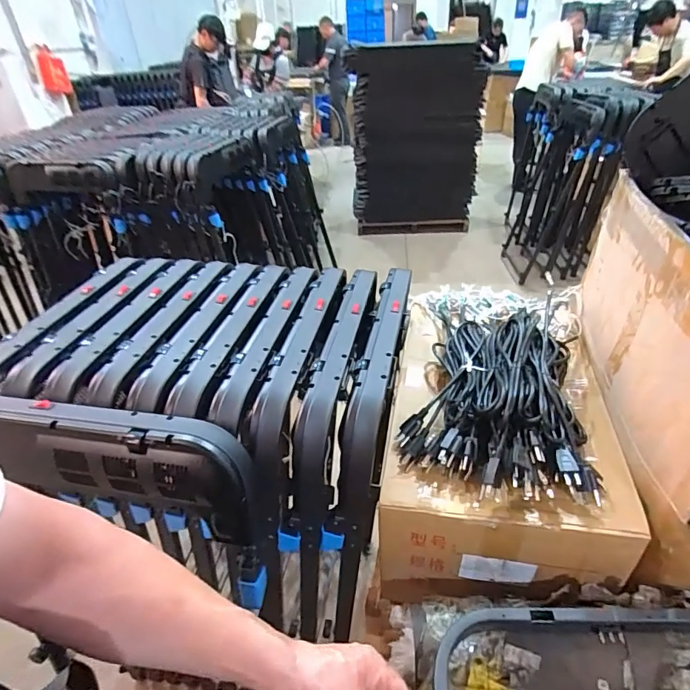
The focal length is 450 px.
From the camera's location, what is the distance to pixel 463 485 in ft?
2.037

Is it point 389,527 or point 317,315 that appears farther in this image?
point 317,315

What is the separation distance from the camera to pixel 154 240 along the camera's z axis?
2038mm

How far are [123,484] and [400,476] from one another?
0.369 metres

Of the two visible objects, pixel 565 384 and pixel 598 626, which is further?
pixel 565 384

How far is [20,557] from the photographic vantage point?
0.369m

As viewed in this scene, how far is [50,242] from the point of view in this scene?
7.013 feet

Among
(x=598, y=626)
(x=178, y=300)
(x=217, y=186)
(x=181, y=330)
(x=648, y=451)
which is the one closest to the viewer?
(x=598, y=626)

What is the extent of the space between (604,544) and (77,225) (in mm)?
2324

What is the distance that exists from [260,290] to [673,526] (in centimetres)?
73.2

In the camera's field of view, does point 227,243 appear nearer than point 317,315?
No

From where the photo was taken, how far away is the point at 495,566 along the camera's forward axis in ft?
2.040

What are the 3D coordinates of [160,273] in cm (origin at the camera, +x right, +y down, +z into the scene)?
(-37.3, -14.4, 94.5)

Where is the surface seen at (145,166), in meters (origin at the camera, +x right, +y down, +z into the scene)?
(-0.776, -0.697, 1.827)

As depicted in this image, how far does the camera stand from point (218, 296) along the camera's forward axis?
0.840m

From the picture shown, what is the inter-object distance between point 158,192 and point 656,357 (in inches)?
71.07

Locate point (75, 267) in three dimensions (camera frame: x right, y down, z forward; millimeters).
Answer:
(-1261, -361, 2205)

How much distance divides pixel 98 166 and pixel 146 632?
6.350 feet

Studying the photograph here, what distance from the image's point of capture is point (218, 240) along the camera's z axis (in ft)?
6.557

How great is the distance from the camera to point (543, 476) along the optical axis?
1.906ft

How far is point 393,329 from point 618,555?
43.3 centimetres

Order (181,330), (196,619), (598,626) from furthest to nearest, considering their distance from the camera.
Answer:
1. (181,330)
2. (598,626)
3. (196,619)

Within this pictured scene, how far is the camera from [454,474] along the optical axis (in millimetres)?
631
